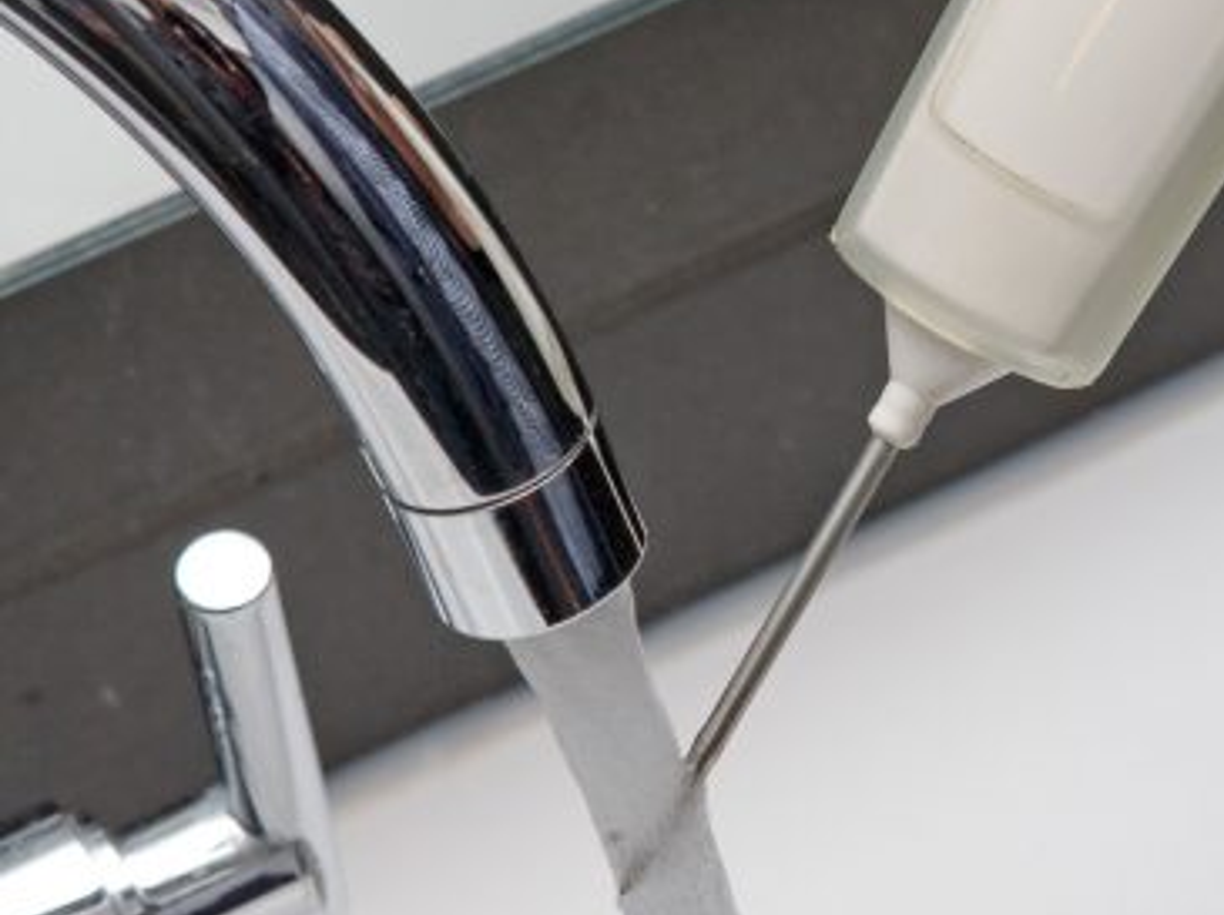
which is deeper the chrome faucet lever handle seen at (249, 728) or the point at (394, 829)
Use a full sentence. Seen from the camera, of the chrome faucet lever handle seen at (249, 728) and the point at (394, 829) the further one is the point at (394, 829).
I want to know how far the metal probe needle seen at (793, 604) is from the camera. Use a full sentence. Seen from the camera, the metal probe needle seen at (793, 604) lies at a depth of 0.613 m.
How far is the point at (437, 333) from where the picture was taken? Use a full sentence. The z-distance from the camera to the point at (437, 333) is 0.552 m.
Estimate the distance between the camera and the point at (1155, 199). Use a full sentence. The image puts the point at (1155, 199) at a depth of 0.609 m.
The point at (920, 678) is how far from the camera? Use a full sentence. Looking through the camera, the point at (920, 678) is about 0.769 m away.
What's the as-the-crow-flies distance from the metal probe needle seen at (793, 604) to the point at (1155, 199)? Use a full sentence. distance from the metal probe needle seen at (793, 604) to the point at (1155, 199) is roughly 0.059 m
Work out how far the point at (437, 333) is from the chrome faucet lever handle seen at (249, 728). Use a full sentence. The straight-line distance between the point at (437, 333) and the chrome faucet lever handle seen at (249, 728) is 0.107 m.
